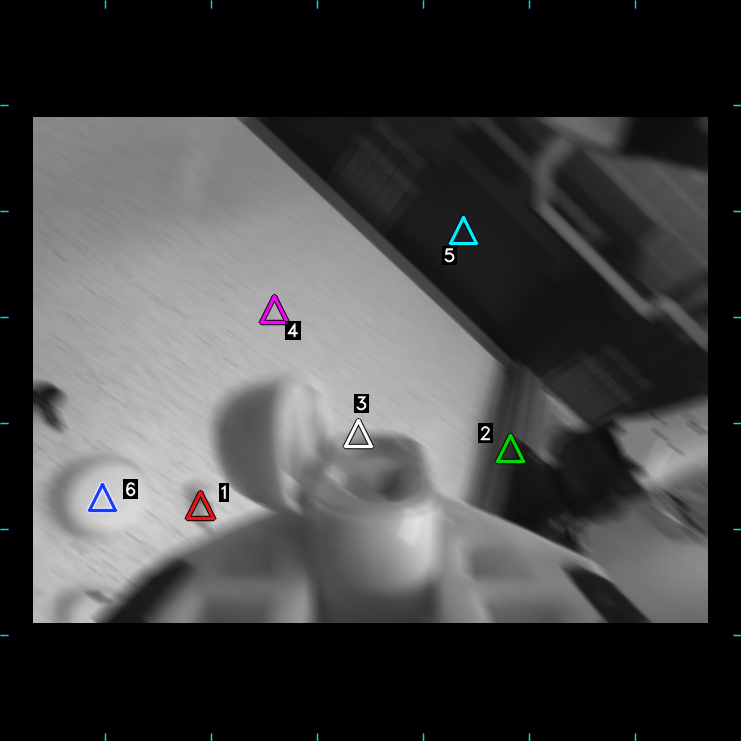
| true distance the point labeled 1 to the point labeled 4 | 0.239 m |
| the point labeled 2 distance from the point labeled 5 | 0.366 m |
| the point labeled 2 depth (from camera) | 0.580 m |
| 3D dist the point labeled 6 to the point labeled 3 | 0.238 m |
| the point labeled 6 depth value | 0.255 m |
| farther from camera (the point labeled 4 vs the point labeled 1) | the point labeled 4 |
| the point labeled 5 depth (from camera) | 0.690 m |
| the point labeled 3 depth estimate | 0.435 m |
